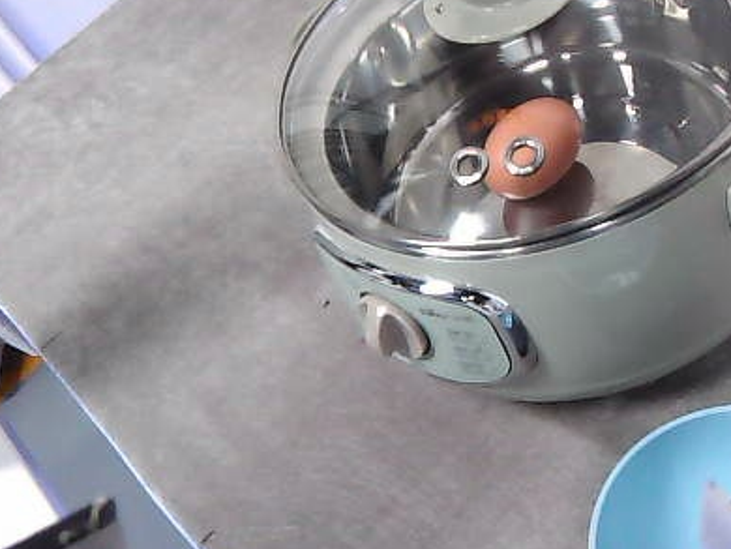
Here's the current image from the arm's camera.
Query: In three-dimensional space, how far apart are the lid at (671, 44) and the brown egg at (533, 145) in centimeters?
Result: 9
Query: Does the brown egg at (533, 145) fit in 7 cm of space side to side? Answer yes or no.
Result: yes
